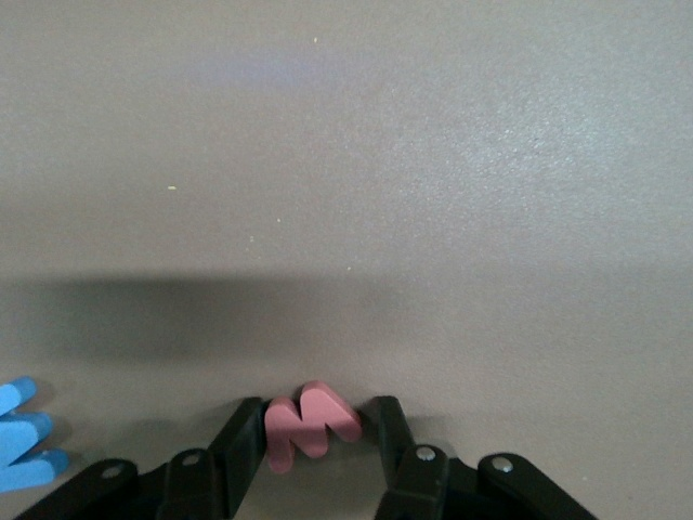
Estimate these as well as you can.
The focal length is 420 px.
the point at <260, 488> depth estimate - 15.8 cm
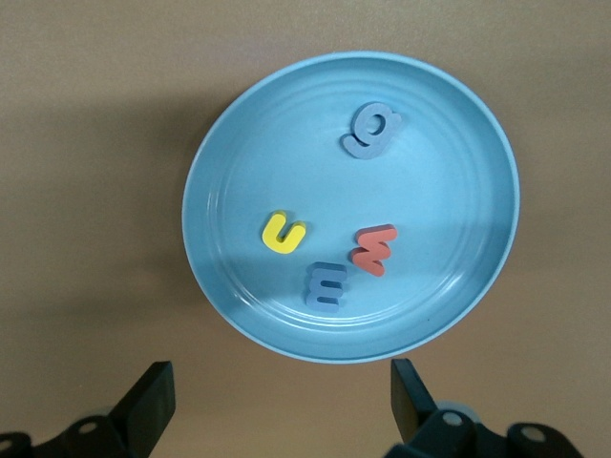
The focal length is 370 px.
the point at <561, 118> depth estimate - 21.9 cm
